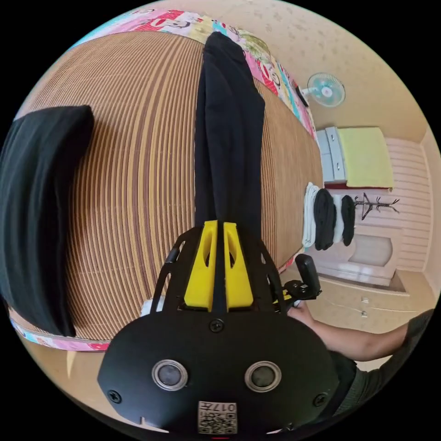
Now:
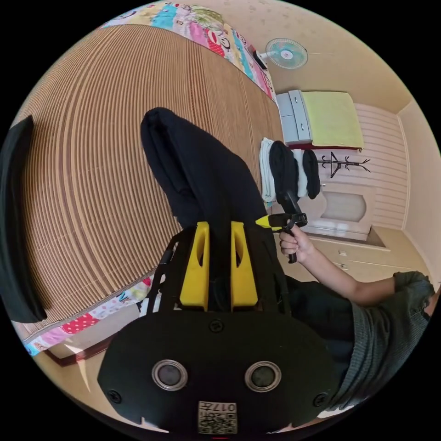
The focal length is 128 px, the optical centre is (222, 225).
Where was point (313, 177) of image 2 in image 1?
[350, 223]
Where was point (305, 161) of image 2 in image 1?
[344, 207]
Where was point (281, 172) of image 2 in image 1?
[323, 219]
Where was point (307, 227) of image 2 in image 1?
[333, 270]
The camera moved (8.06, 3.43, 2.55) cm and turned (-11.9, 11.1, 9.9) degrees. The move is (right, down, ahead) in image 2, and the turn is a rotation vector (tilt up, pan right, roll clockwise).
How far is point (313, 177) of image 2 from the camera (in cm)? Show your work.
Same point in image 1: (350, 223)
Lens distortion: too large to triangulate
Depth by eye ≈ 60.7 cm
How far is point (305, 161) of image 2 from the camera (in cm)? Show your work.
Same point in image 1: (344, 207)
Lens distortion: too large to triangulate
Depth by eye ≈ 58.3 cm
